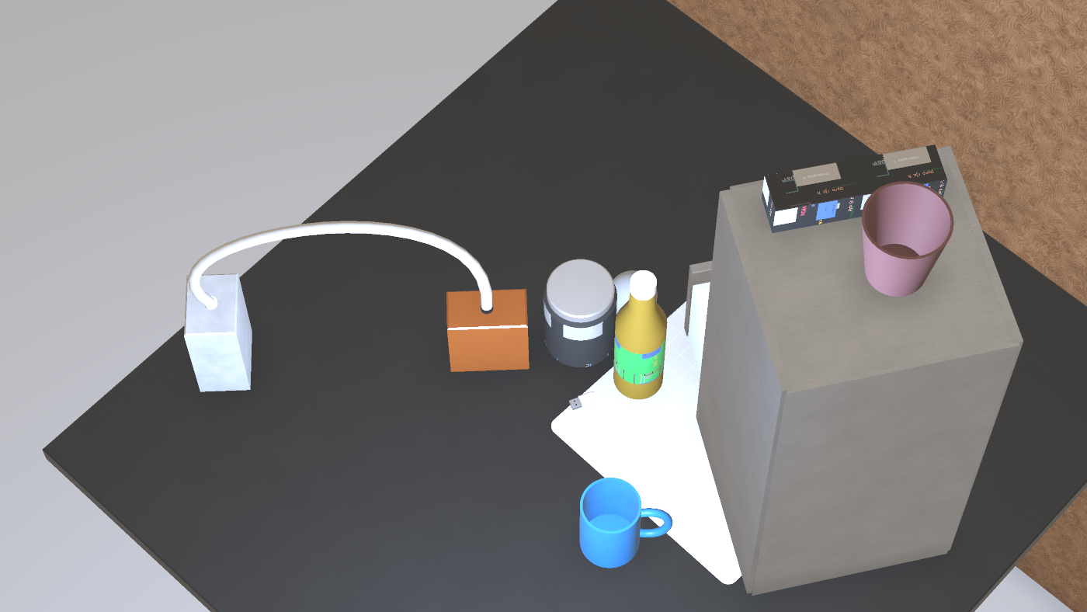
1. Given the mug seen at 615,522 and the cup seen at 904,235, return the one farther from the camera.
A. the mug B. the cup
A
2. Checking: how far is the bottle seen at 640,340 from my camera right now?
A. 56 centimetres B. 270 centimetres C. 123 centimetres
B
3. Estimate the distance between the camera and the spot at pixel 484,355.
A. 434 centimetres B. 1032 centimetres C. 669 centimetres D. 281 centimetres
D
